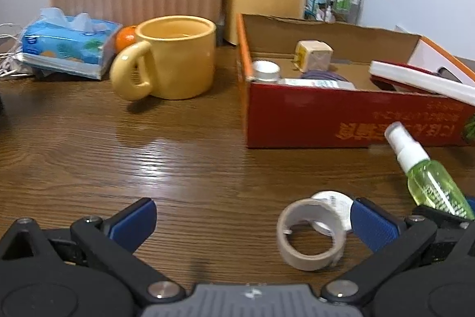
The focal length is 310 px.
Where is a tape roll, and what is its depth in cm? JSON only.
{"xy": [308, 209], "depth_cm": 20.0}
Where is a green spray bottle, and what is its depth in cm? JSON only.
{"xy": [431, 185], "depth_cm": 18.1}
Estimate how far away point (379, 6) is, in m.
1.653
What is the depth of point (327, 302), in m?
0.056
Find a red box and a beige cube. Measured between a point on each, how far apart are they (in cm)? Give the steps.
Red box: at (281, 115), depth: about 26.7 cm
Beige cube: at (311, 54), depth: about 41.3 cm
Difference in the image plane: about 10.6 cm
Depth difference = 41.3 - 26.7 = 14.6 cm
Straight-line distance = sqrt(difference in the image plane^2 + depth difference^2) = sqrt(10.6^2 + 14.6^2) = 18.0 cm
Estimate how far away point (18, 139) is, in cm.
26.3
